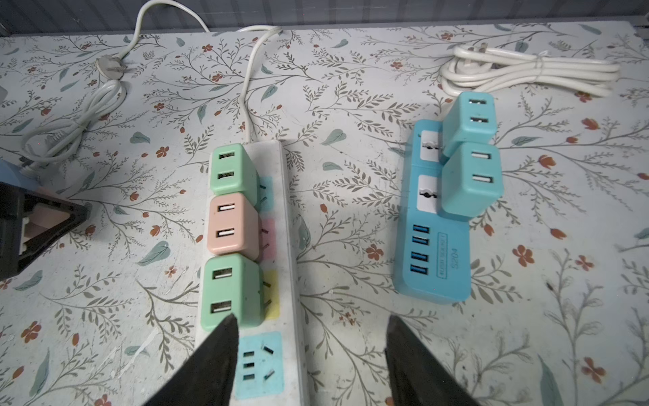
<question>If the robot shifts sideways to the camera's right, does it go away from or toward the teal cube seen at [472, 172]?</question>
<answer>toward</answer>
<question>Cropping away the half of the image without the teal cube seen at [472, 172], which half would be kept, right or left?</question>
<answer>right</answer>
